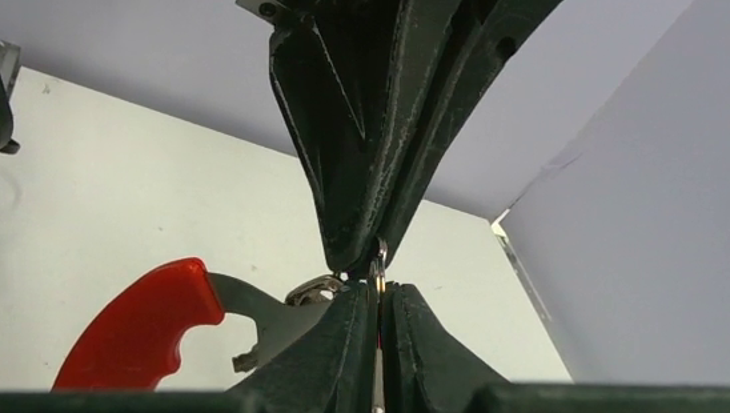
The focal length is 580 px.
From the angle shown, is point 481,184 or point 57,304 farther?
point 481,184

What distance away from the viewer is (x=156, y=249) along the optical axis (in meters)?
0.55

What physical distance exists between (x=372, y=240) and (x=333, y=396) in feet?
0.29

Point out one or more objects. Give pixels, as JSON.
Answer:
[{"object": "red keyring", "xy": [139, 327]}]

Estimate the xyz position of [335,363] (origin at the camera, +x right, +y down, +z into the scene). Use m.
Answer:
(-0.005, 0.025, 0.091)

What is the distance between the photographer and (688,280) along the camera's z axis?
0.71 meters

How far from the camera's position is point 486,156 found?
35.85 inches

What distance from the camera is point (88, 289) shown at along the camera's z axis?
473 millimetres

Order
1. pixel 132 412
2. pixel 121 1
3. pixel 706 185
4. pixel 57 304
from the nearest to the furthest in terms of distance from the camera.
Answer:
pixel 132 412, pixel 57 304, pixel 121 1, pixel 706 185

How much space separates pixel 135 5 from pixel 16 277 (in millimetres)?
331

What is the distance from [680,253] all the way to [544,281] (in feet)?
0.75

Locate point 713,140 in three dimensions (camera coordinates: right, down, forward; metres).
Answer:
(0.448, -0.085, 0.722)

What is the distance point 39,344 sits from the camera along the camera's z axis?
0.42 m

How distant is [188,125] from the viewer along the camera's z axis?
2.355ft

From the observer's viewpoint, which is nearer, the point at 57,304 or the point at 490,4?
the point at 490,4

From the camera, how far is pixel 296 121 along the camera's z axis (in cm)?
18.6

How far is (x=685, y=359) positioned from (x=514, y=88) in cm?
42.5

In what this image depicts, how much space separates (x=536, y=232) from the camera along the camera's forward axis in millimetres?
950
